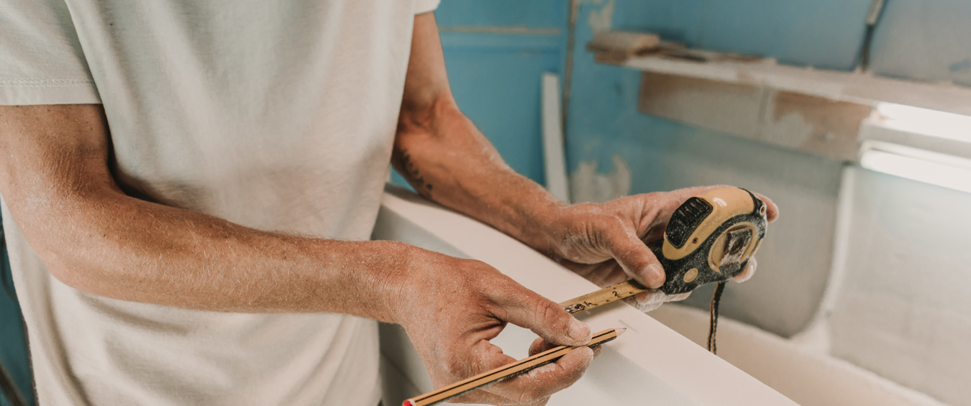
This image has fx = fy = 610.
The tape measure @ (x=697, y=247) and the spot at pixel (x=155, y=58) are 40 cm apart.
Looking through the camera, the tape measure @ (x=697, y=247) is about 43 cm away.
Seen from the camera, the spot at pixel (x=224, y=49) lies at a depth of 44 cm.
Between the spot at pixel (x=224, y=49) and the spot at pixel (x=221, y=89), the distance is 3 cm.
